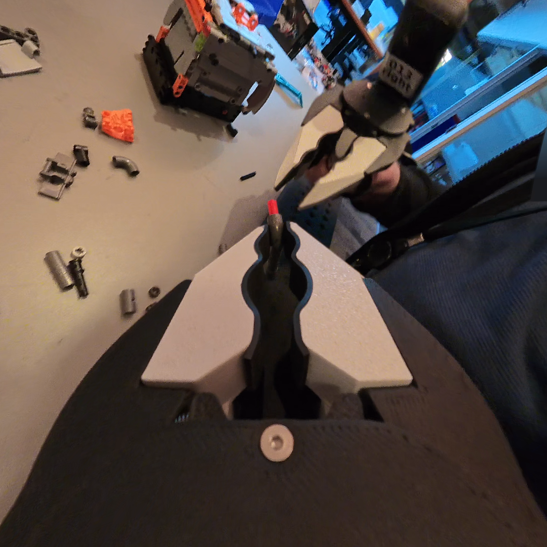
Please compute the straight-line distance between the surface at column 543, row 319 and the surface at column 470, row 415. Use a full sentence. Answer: The straight-line distance between the surface at column 543, row 319 and the surface at column 470, row 415 is 7.7 inches.
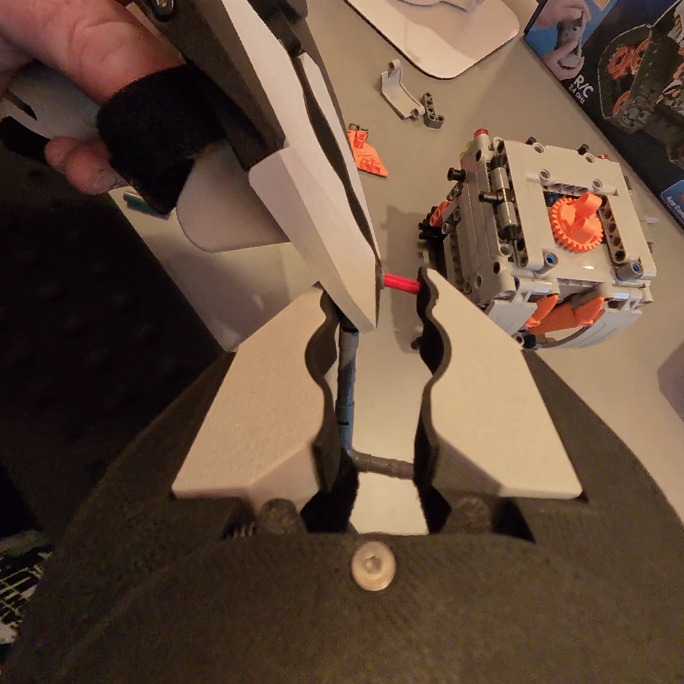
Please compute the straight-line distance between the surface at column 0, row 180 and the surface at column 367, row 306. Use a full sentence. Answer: The straight-line distance between the surface at column 0, row 180 and the surface at column 367, row 306 is 8.5 inches.
